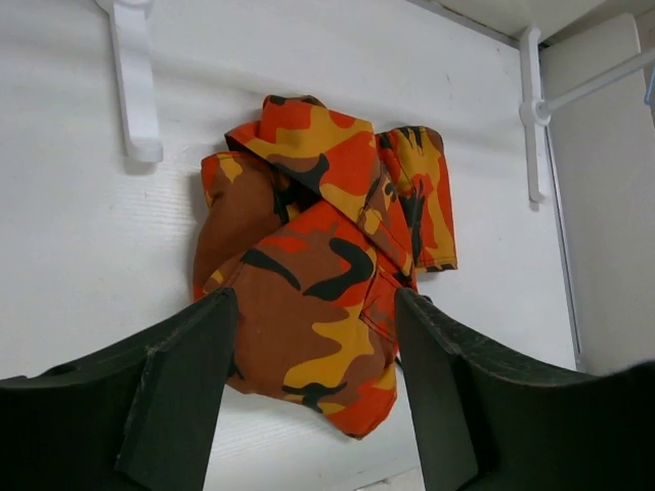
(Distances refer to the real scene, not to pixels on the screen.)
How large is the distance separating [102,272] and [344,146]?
26.8cm

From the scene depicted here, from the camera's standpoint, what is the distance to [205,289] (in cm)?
35.1

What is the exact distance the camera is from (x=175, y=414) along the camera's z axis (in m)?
0.089

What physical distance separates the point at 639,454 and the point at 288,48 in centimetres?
55.4

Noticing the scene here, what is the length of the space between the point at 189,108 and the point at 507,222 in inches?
21.21

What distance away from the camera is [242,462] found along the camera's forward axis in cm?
40.8

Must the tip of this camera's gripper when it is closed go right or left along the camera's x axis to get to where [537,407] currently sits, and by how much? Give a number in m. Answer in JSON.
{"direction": "right", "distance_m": 0.031}

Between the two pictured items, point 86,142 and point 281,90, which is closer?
point 86,142

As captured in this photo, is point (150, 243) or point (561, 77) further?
point (561, 77)

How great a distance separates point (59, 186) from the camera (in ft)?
1.178

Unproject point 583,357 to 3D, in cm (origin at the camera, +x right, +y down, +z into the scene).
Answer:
(51.1, 21.4, 79.9)

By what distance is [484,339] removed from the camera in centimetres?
9.3

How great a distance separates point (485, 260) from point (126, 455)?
2.129 feet

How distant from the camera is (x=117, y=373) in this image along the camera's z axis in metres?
0.070

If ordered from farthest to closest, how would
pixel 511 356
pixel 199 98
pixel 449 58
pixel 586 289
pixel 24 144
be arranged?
1. pixel 586 289
2. pixel 449 58
3. pixel 199 98
4. pixel 24 144
5. pixel 511 356

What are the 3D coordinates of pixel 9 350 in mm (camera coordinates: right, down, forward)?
(-264, 82, 326)

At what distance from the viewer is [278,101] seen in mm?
430

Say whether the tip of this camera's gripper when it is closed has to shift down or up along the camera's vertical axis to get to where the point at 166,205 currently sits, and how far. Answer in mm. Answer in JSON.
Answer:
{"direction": "up", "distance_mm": 63}

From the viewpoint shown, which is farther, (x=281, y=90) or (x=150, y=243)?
(x=281, y=90)

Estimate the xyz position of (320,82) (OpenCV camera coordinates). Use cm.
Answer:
(-1.3, -22.3, 52.7)

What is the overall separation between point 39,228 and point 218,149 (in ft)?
0.610

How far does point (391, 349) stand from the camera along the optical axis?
47.1cm

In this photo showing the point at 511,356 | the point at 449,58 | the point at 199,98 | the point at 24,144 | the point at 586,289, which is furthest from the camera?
the point at 586,289

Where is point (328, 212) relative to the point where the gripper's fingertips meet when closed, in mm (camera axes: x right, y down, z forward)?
(3, -56, 255)

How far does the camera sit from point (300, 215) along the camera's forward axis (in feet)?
1.287

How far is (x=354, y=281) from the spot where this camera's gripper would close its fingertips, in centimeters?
26.3

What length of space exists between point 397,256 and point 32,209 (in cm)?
35.8
